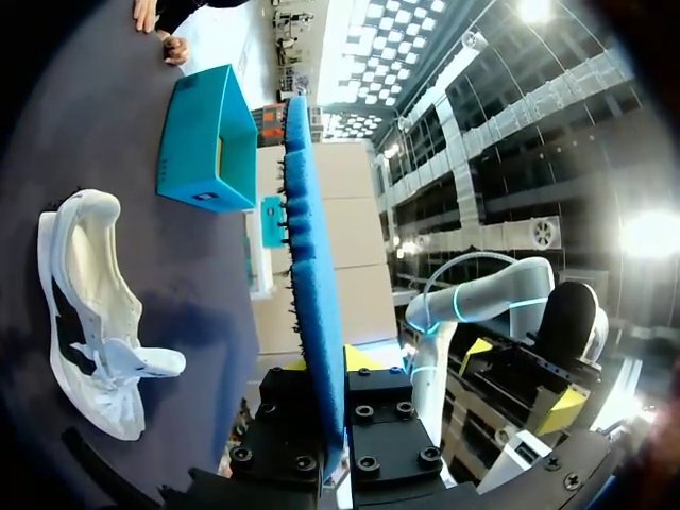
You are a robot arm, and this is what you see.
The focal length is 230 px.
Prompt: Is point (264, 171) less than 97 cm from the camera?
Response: nope

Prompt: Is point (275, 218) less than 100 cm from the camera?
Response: nope

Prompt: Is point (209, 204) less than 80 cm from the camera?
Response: yep

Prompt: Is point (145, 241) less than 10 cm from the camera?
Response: nope

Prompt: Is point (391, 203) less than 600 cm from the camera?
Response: nope

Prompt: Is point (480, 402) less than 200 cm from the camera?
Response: nope

